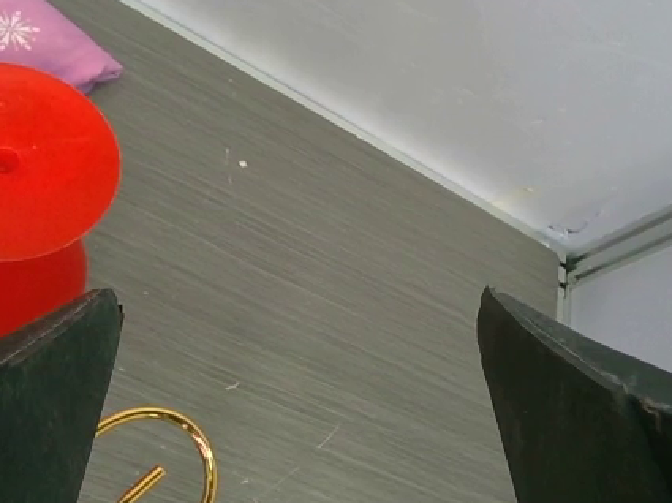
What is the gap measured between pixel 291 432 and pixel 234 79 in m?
0.347

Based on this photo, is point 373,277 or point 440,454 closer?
point 440,454

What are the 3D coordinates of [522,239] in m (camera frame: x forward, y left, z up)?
(0.739, -0.218, 0.014)

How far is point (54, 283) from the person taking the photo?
27.7 cm

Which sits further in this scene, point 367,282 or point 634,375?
point 367,282

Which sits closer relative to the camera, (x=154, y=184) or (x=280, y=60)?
(x=154, y=184)

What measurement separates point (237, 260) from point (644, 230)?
0.467 m

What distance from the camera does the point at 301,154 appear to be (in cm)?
62.6

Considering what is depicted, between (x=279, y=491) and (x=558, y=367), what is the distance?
421mm

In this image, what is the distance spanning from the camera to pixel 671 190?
67.6cm

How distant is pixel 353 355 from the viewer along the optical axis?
56.4cm

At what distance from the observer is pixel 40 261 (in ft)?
0.864

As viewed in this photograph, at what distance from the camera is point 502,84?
2.008 feet

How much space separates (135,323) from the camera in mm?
478

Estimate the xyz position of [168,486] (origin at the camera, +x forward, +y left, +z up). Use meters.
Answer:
(0.445, 0.121, -0.169)

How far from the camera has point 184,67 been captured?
0.598 meters

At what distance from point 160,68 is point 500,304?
1.725 ft

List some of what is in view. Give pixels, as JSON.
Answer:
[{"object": "gold scroll", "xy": [149, 480]}]
